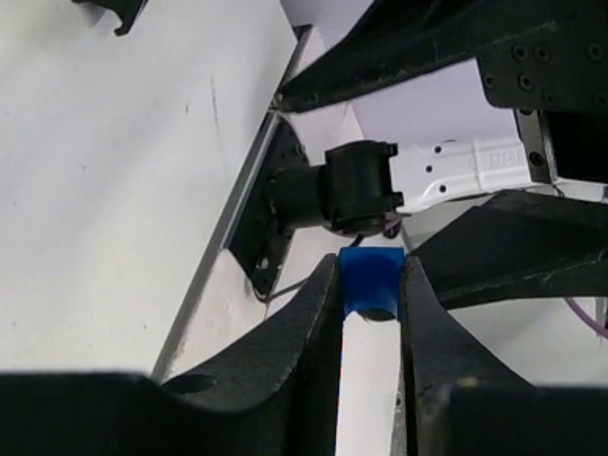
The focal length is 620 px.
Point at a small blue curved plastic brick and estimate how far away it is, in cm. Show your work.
Location: (369, 268)
Opposite edges: (372, 247), (372, 308)
Size in the image = 308 - 247 = 61 px
Actual size ≈ 1.5 cm
Depth = focal length * actual size / size in the image = 620 * 1.5 / 61 = 15.2 cm
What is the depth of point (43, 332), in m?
0.36
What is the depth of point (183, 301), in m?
0.49
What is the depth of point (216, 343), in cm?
51.5
